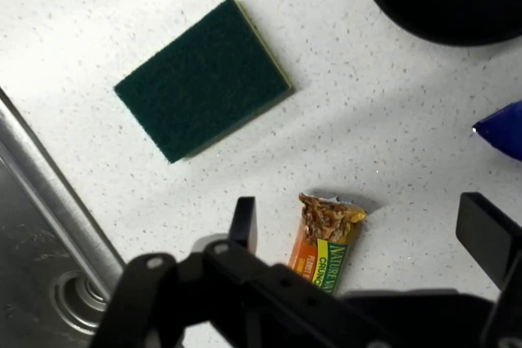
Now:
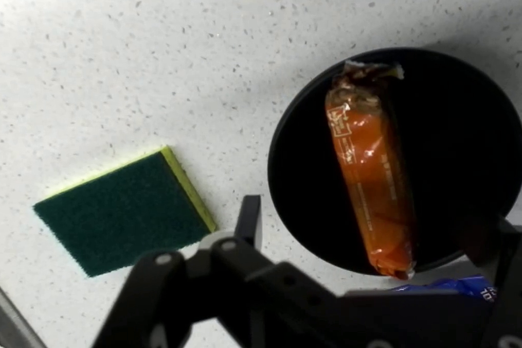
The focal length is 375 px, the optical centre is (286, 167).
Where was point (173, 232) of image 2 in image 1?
[250, 89]
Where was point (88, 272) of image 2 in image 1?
[169, 158]
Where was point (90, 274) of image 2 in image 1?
[171, 160]
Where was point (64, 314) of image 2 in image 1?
[146, 227]
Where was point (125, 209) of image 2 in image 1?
[202, 70]
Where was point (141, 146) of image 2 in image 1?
[211, 5]
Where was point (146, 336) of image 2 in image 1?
on the gripper
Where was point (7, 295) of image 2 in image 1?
[91, 212]
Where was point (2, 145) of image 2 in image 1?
[82, 34]
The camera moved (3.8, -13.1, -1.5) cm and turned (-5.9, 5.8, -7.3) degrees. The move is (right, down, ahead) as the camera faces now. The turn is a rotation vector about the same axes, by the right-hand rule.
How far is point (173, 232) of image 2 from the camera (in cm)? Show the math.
In image 1: (250, 89)
Lens distortion: small
Without the rotation = (250, 89) rotated by (5.9, -5.8, 7.3) degrees = (223, 40)
Disparity in y = 40 − 232 = -192 px
Pixels from centre = 40 − 167 = -127 px
Depth = (focal length × move down − pixels from centre × move ahead) / disparity = (375 × (-13.1) − (-127) × (-1.5)) / (-192) = (-4912.5 − 190.5) / (-192) = -5103 / (-192) = 26.6 cm
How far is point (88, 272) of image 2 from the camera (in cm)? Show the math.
In image 1: (169, 158)
Lens distortion: small
Without the rotation = (169, 158) rotated by (5.9, -5.8, 7.3) degrees = (129, 100)
Disparity in y = 100 − 272 = -172 px
Pixels from centre = 100 − 167 = -67 px
Depth = (focal length × move down − pixels from centre × move ahead) / disparity = (375 × (-13.1) − (-67) × (-1.5)) / (-172) = (-4912.5 − 100.5) / (-172) = -5013 / (-172) = 29.1 cm
